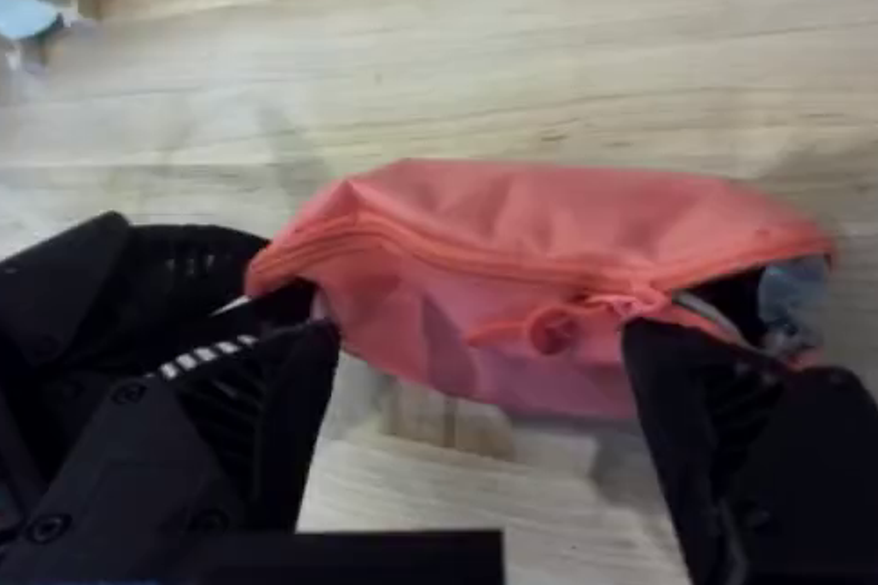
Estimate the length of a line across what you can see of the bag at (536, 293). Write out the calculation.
Physical span ≈ 9.1 cm
Endpoints: (529, 412), (544, 166)
Apparent span = √((544 - 529)² + (412 - 166)²) = 246 px
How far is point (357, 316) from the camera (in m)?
0.253
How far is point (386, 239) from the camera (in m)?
0.235
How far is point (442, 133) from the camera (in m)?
0.318
